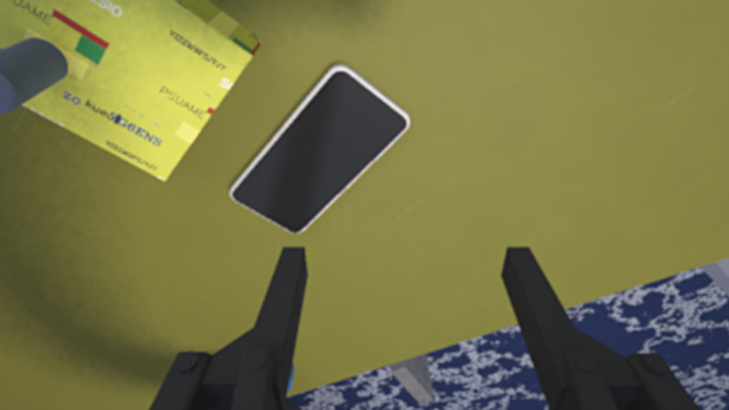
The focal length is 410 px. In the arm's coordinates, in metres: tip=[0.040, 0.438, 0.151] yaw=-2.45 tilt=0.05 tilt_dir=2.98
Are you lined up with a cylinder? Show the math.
Cylinder: pixel (13, 75)
Going straight down, the gripper lands at: (378, 61)
Gap right in the image ≈ -0.185 m
Gap up in the image ≈ 0.021 m (measured parallel to the ground, though from here the point appears below the landing spot)
Image right, in the arm's axes = (cos(yaw), sin(yaw)) = (cos(-2.45), sin(-2.45)) = (-0.770, -0.638)
Image up, in the arm's axes = (-sin(yaw), cos(yaw)) = (0.638, -0.770)
Move = gap right × image right + gap up × image up = -0.185 × (-0.770, -0.638) + 0.021 × (0.638, -0.770) = (0.156, 0.102) m
Target = tip + move = (0.040, 0.438) + (0.156, 0.102) = (0.196, 0.540) m
Length of the move = √(0.156² + 0.102²) = 0.186 m
Lined up (within 0.02 m)? 0.186 ≥ 0.02, so no
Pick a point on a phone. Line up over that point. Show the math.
Phone: pixel (320, 150)
Going straight down, the gripper lands at: (378, 61)
Gap right in the image ≈ -0.043 m
Gap up in the image ≈ -0.067 m
Image right, in the arm's axes = (cos(yaw), sin(yaw)) = (cos(-2.45), sin(-2.45)) = (-0.770, -0.638)
Image up, in the arm's axes = (-sin(yaw), cos(yaw)) = (0.638, -0.770)
Move = gap right × image right + gap up × image up = -0.043 × (-0.770, -0.638) + (-0.067) × (0.638, -0.770) = (-0.010, 0.079) m
Target = tip + move = (0.040, 0.438) + (-0.010, 0.079) = (0.030, 0.517) m
Length of the move = √((-0.010)² + 0.079²) = 0.080 m
Lined up before moving (within 0.02 m)? 0.080 ≥ 0.02, so no
